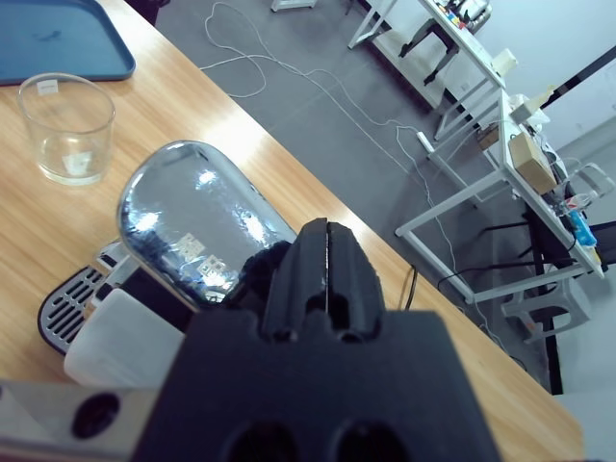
- Depth of the surface at (401, 123) minus depth of the surface at (38, 47)? (in centimetres) Number only.
= 249
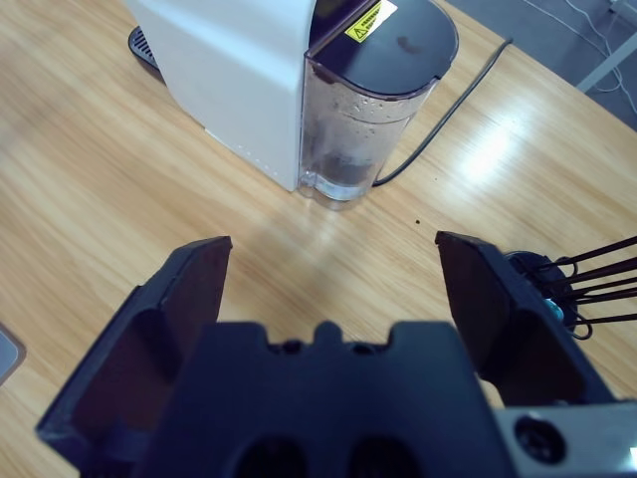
- Depth of the surface at (605, 15) minus depth of the surface at (232, 60)? (in centimetres) Number only.
= 162
